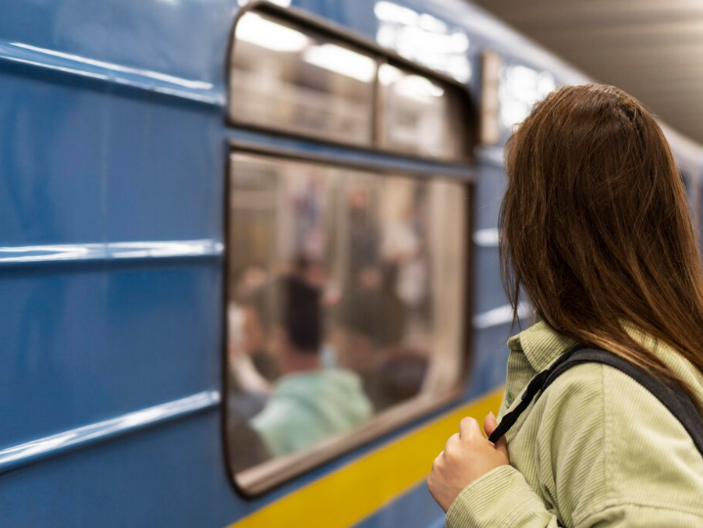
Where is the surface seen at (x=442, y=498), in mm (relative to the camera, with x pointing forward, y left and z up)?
(1123, -132, -339)

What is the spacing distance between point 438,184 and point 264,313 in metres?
1.96

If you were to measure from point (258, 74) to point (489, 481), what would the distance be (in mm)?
3243

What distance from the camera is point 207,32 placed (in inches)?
66.1

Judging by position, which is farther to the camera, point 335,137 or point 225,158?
point 335,137

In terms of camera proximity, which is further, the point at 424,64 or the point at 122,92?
the point at 424,64

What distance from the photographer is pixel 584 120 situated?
1049 millimetres

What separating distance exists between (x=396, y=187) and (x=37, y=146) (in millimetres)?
4049

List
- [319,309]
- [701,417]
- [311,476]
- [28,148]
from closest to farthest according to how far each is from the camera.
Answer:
1. [701,417]
2. [28,148]
3. [311,476]
4. [319,309]

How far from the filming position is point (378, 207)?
514cm

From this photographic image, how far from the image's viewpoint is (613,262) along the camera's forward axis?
105 centimetres

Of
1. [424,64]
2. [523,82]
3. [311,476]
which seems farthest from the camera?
[523,82]

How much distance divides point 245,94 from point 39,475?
269cm

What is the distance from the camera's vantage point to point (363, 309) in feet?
16.7

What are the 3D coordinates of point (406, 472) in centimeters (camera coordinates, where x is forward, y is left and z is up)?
(255, -18, -68)

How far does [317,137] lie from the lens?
6.76 feet

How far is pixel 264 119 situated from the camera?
6.44ft

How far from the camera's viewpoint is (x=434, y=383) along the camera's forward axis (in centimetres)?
318

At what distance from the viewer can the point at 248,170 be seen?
4.52m

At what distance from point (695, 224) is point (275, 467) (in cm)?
119

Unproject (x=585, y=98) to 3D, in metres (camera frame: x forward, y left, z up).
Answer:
(1.07, -0.32, 0.23)

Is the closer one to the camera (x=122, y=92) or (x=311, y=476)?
(x=122, y=92)

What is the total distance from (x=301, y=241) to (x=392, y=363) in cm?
103
